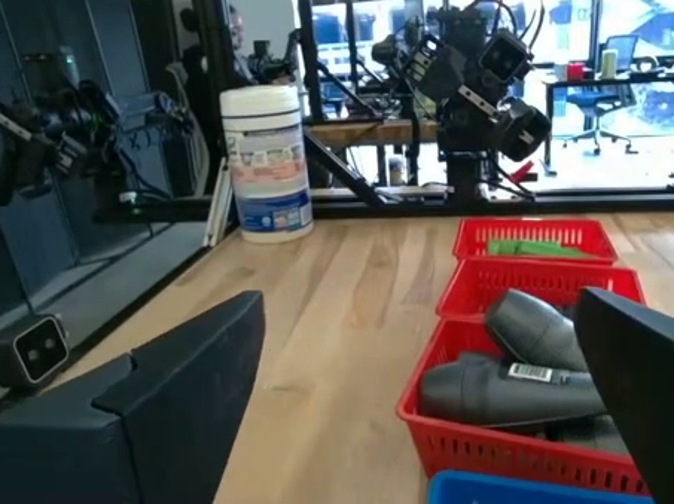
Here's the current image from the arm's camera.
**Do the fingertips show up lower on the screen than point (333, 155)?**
yes

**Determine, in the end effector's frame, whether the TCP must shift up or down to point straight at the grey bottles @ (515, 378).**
down

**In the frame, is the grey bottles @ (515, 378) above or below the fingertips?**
below

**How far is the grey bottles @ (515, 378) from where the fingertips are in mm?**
183

